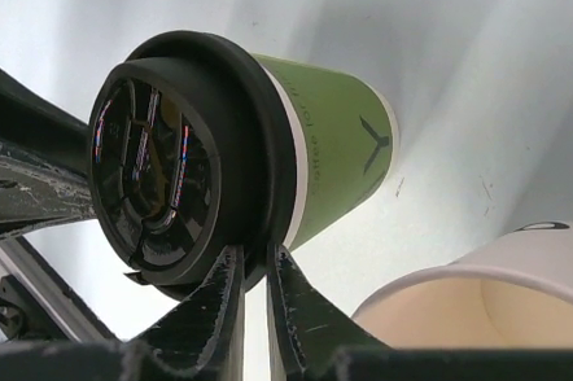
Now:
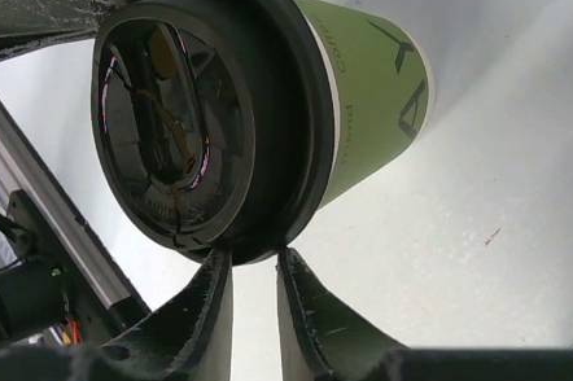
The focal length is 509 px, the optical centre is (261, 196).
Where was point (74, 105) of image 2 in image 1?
hidden
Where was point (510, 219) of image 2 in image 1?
[410, 166]
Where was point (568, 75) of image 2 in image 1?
[419, 33]
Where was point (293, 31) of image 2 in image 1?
moved
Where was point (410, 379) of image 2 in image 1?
on the gripper
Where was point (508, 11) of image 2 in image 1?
out of view
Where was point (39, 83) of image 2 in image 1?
hidden
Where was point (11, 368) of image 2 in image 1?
on the gripper
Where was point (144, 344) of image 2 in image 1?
on the gripper
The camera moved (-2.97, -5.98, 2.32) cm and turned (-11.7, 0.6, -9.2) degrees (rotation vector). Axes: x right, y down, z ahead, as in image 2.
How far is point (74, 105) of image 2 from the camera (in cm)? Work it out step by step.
Match in image 1: hidden, so can't triangulate
Estimated depth ~ 39.8 cm
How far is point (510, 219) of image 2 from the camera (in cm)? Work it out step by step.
Match in image 1: (410, 166)
Lens distortion: small
Corrected for the turn = (410, 166) rotated by (11.7, -0.6, 9.2) degrees = (420, 85)
Shift in y = 85 - 219 = -134 px
Pixels from centre = 85 - 196 = -111 px
Depth = (focal length * move down - pixels from centre * move ahead) / shift = (509 * (-5.98) - (-111) * 2.32) / (-134) = (-3043.82 - (-257.52)) / (-134) = -2786.3 / (-134) = 20.8 cm
